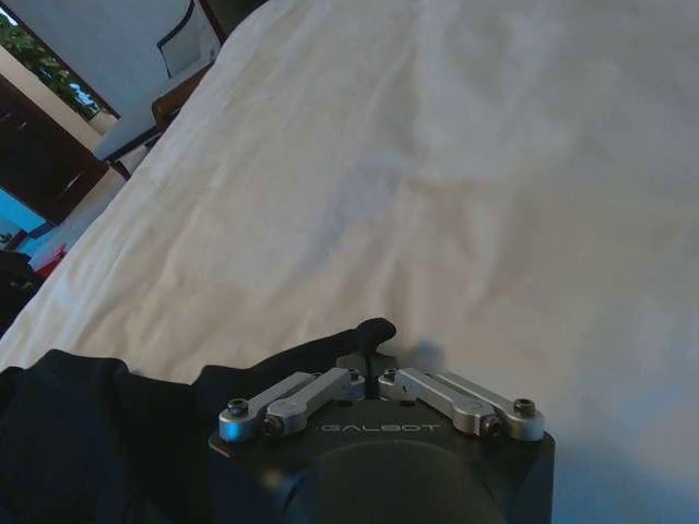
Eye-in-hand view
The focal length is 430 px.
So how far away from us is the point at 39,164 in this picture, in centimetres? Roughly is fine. It's roughly 412 cm from the lens.
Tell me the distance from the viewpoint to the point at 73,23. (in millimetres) I'd estimate 3402 mm.
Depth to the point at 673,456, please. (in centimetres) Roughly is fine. Roughly 14 cm.
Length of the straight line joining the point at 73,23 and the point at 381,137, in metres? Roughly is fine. 4.17 m
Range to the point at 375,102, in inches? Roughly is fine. I'd say 16 in.
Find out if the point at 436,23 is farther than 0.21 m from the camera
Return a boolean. True
